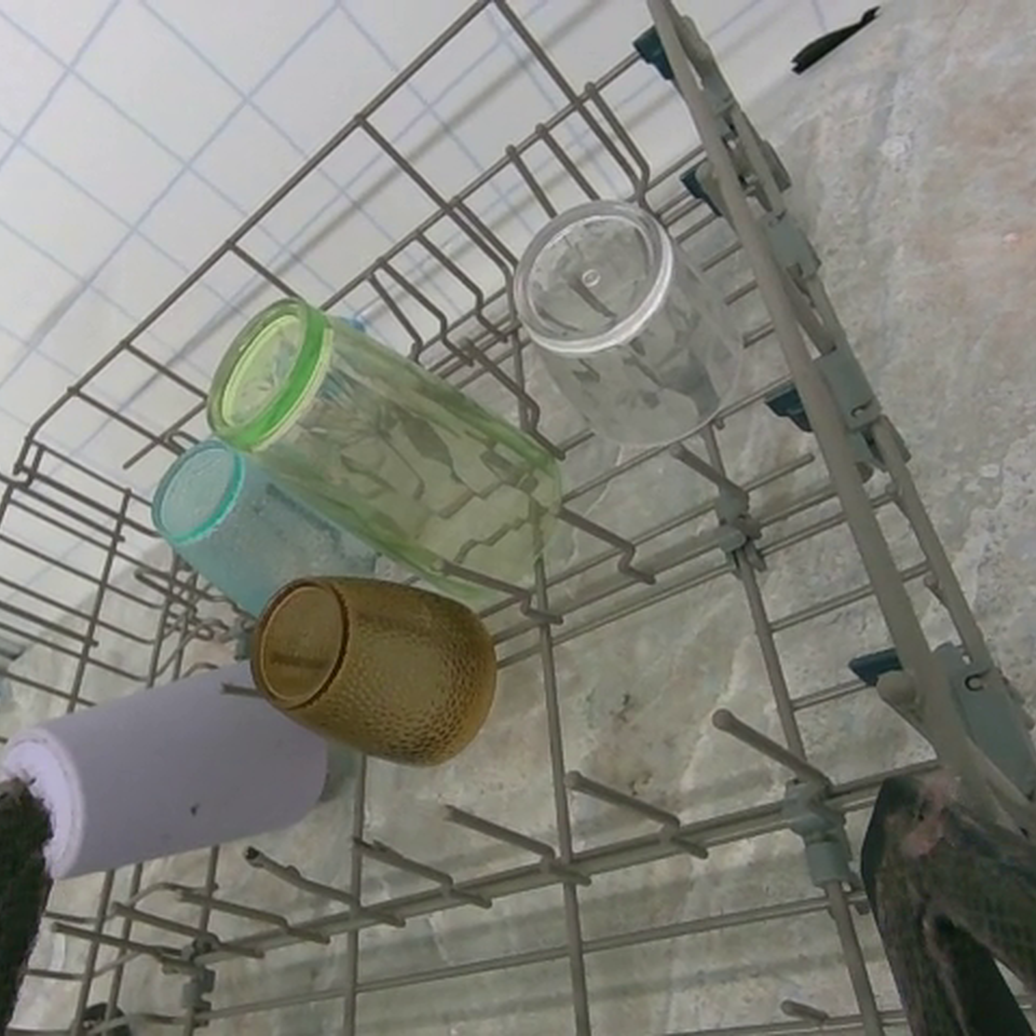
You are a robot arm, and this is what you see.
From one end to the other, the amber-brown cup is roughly 96 mm.
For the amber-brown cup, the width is 61 mm.
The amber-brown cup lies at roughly 301 mm from the camera.
